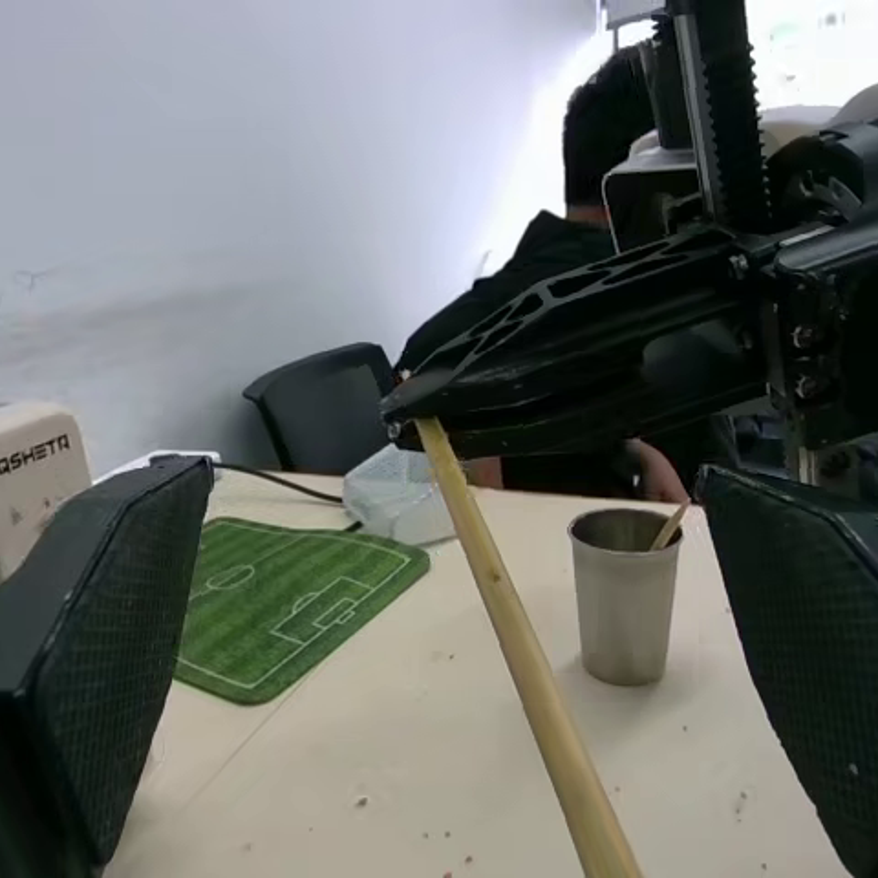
- the cup to the green mat straight line: 232 mm
- breadth of the cup: 51 mm
